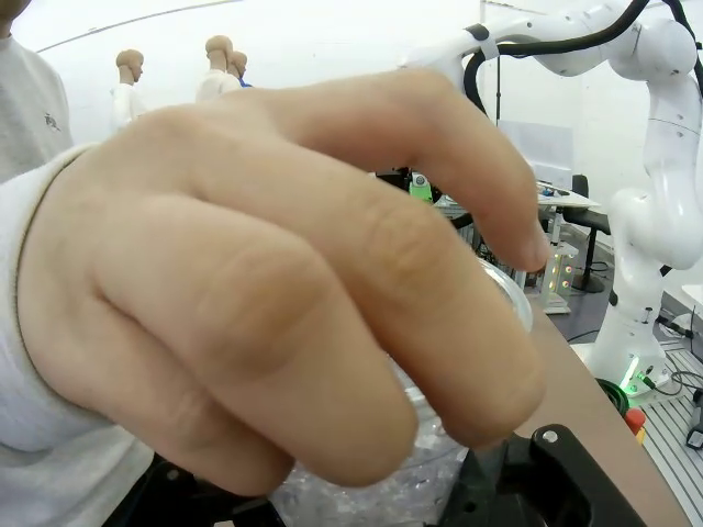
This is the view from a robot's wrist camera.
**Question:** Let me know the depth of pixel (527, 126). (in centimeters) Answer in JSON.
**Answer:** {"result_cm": 208}

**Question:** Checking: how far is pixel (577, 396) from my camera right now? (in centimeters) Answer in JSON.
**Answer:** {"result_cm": 51}

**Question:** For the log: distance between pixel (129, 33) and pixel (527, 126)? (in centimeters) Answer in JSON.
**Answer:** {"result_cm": 381}

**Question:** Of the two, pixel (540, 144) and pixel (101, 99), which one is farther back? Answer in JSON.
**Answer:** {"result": "pixel (101, 99)"}

